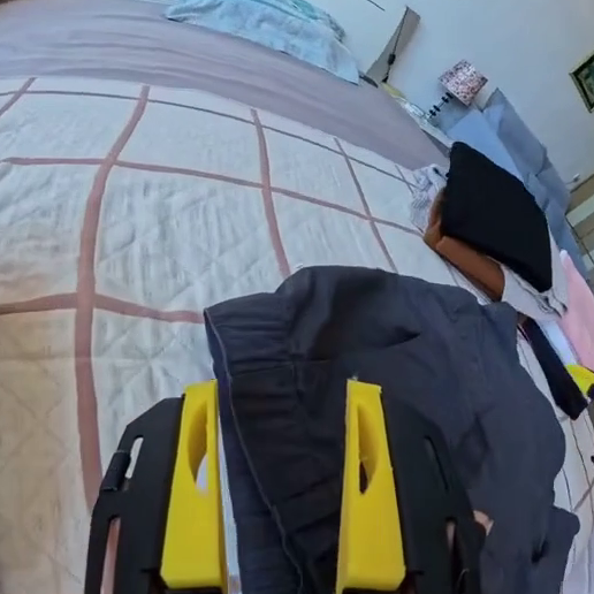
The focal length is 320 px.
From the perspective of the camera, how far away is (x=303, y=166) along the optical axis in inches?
20.43

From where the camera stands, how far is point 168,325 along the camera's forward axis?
23.8 cm

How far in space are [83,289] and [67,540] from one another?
179 millimetres

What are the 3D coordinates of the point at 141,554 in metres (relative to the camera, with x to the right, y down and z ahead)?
(-0.034, 0.054, 0.049)

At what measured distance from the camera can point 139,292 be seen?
0.795ft

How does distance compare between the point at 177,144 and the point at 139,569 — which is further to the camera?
the point at 177,144

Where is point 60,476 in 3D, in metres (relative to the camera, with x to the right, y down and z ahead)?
(-0.143, 0.098, 0.139)

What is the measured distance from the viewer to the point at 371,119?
999 millimetres

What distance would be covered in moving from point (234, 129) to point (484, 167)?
543 millimetres

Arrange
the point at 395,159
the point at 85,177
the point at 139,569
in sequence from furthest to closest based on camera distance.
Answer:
1. the point at 395,159
2. the point at 85,177
3. the point at 139,569

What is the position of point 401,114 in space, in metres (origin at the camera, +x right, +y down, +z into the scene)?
(0.473, -0.855, 1.371)

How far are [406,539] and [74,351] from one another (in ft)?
0.734

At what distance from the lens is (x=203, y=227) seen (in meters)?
0.322

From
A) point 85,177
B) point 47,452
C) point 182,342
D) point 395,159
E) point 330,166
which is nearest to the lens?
point 47,452

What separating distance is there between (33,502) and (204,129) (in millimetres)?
490

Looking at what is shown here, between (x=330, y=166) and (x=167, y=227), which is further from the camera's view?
(x=330, y=166)

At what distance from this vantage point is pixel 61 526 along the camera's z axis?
121 mm

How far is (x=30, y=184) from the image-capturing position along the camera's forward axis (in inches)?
9.93

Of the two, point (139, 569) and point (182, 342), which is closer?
point (139, 569)

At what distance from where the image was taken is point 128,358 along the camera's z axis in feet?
0.677

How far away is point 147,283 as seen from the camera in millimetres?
251

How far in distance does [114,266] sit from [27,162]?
0.622ft

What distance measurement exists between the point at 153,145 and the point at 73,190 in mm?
135
